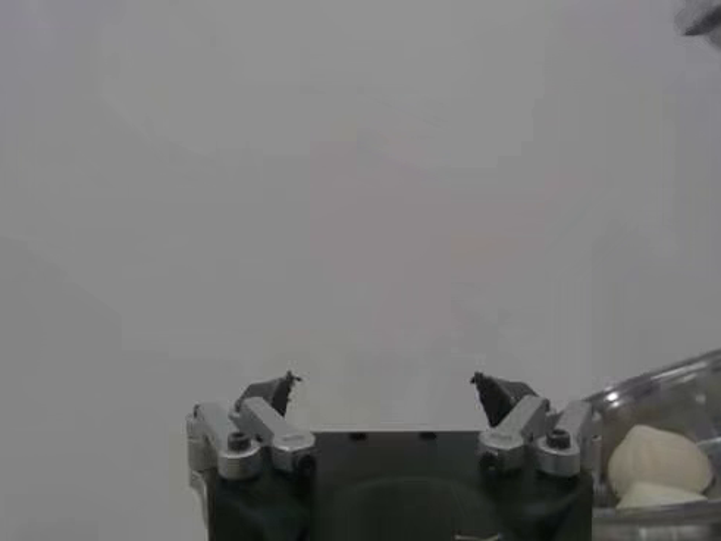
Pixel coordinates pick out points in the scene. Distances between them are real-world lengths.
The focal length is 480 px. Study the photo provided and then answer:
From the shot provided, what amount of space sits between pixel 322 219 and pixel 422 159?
16.1cm

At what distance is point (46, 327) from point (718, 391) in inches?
29.36

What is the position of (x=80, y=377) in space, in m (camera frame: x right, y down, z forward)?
(-0.358, 0.136, 0.611)

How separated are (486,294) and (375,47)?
38.0cm

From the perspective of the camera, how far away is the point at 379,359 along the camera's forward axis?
630 mm

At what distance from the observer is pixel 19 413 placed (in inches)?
23.74

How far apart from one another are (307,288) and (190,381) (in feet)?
0.627

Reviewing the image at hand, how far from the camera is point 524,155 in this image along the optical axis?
674mm

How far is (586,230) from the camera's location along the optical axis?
66.3cm

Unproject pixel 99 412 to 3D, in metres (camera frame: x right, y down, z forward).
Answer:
(-0.332, 0.180, 0.608)

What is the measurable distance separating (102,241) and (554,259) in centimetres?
60.2

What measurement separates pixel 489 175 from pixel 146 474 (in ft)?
1.956

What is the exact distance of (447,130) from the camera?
67.4 centimetres

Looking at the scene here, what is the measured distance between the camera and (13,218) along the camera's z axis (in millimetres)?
622

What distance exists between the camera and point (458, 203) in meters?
0.661

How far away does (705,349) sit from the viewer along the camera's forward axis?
0.643 meters

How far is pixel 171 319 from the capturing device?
624 millimetres

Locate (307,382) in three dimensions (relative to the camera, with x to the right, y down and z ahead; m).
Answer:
(-0.068, 0.144, 0.623)
